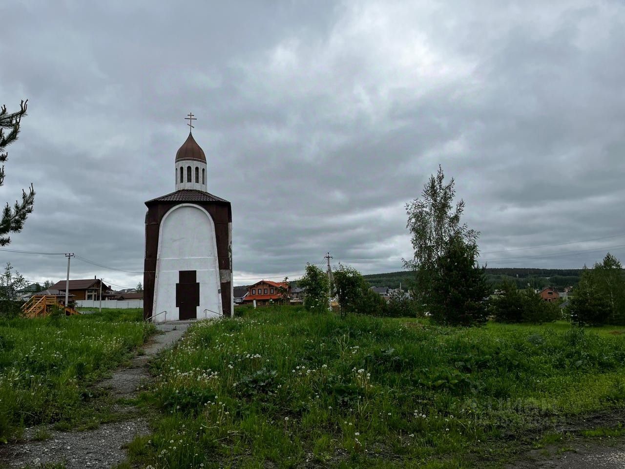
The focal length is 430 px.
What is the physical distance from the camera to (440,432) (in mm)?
5348

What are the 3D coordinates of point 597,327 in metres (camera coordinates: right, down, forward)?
(19.74, 6.44, 29.73)

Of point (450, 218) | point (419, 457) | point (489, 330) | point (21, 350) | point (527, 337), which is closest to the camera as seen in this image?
point (419, 457)

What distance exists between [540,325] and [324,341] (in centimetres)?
2567

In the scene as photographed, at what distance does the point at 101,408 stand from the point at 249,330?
5.50 meters

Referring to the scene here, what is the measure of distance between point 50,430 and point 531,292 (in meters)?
35.9

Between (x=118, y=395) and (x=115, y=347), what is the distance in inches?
141

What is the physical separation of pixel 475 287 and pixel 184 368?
1891 centimetres

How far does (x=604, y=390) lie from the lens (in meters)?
6.98

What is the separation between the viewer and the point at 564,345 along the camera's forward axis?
964 centimetres

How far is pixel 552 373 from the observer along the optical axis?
25.9 feet

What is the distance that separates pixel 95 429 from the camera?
5324 millimetres

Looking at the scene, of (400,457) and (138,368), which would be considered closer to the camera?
(400,457)

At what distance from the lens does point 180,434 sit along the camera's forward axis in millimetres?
4859

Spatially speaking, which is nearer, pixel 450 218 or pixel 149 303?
pixel 149 303

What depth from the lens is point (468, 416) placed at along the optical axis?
5805 mm

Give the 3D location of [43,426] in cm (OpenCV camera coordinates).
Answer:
(-331, 236, 528)

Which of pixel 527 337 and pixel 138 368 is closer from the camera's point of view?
pixel 138 368

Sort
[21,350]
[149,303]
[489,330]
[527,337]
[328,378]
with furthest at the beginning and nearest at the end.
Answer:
1. [149,303]
2. [489,330]
3. [527,337]
4. [21,350]
5. [328,378]

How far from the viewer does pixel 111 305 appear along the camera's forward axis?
56.8 metres

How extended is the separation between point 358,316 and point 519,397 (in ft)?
20.7

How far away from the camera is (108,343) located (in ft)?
33.4

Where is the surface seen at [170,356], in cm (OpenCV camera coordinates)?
(-297, 256, 897)
